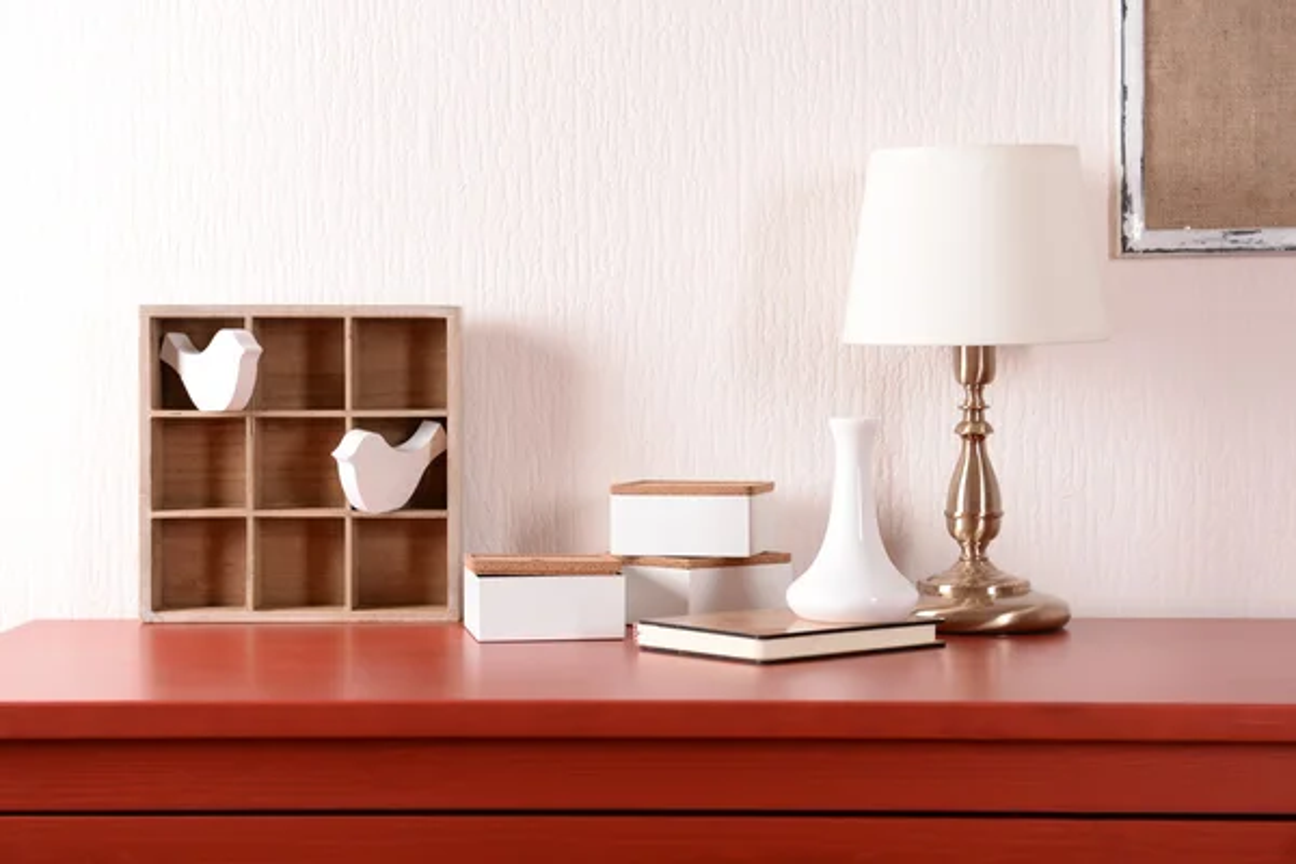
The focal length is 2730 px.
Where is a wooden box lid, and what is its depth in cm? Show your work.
Pixel: (707, 562)
Endpoints: (623, 562), (791, 560)
Size in pixels = sqrt((791 - 623)^2 + (562 - 560)^2) = 168 px
True size ≈ 13.9 cm
Depth = focal length * true size / size in pixels = 2730 * 13.9 / 168 = 225.9 cm
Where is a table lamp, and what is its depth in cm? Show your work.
Pixel: (975, 301)
Endpoints: (970, 150), (983, 629)
Size in pixels = sqrt((983 - 970)^2 + (629 - 150)^2) = 479 px
True size ≈ 38.9 cm
Depth = focal length * true size / size in pixels = 2730 * 38.9 / 479 = 221.7 cm
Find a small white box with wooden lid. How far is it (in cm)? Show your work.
Pixel: (705, 584)
Endpoints: (627, 590), (791, 579)
Size in pixels = sqrt((791 - 627)^2 + (590 - 579)^2) = 164 px
True size ≈ 13.6 cm
Depth = focal length * true size / size in pixels = 2730 * 13.6 / 164 = 226.4 cm
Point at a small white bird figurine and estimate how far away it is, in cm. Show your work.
Pixel: (385, 467)
Endpoints: (342, 484), (443, 441)
Size in pixels = sqrt((443 - 342)^2 + (484 - 441)^2) = 110 px
True size ≈ 9.2 cm
Depth = focal length * true size / size in pixels = 2730 * 9.2 / 110 = 228.3 cm
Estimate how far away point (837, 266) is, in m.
2.384
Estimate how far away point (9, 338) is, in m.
2.385
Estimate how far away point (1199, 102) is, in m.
2.359
